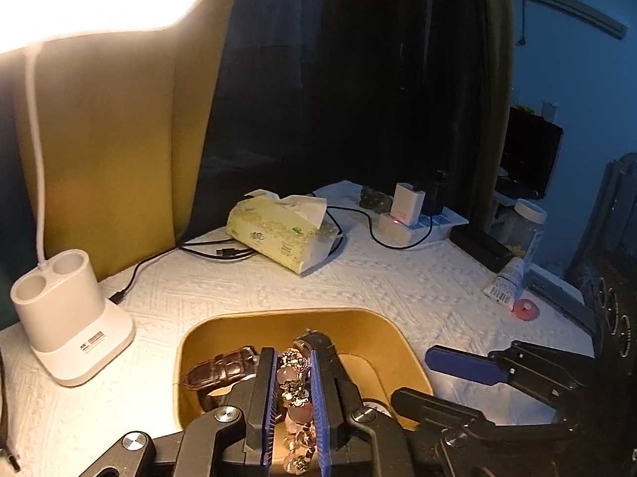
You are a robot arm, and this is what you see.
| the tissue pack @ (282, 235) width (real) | 8.7 cm. |
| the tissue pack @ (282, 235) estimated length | 13.2 cm. |
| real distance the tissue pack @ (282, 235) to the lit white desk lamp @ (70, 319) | 24.3 cm. |
